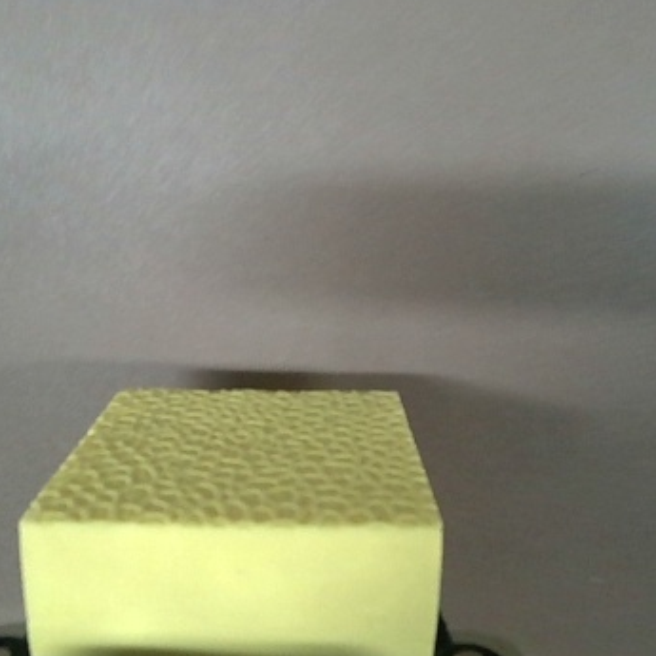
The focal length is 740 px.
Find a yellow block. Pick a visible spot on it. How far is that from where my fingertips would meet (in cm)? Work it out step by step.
Where the fingertips would meet: pixel (252, 612), depth ~ 16.4 cm
Yellow block: pixel (213, 523), depth ~ 10.5 cm
Ahead = object depth - fingertip depth = 10.5 - 16.4 = -5.9 cm
Right of the fingertips ~ -0.2 cm
Down from the fingertips ~ -3.5 cm
Straight-line distance = sqrt(ahead**2 + right**2 + down**2) = sqrt((-5.9)**2 + (-0.2)**2 + (-3.5)**2) = 6.9 cm
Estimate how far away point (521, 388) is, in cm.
18.3
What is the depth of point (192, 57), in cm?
17.5
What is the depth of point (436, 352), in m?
0.183
